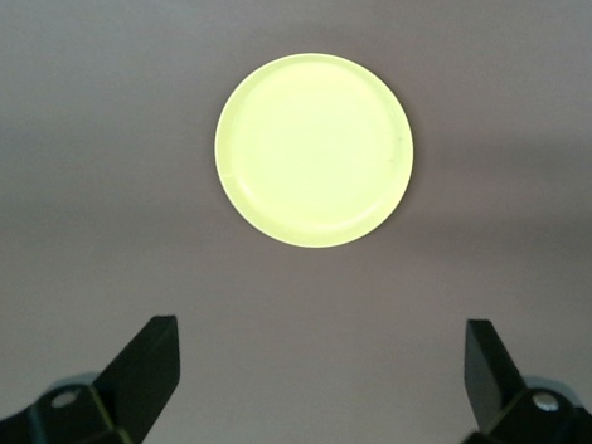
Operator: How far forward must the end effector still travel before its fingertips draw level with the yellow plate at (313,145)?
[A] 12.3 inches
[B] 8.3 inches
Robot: A
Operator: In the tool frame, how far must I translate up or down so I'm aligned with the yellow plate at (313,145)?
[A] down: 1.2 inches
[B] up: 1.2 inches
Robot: B
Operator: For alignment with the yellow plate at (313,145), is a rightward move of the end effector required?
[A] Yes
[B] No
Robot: B
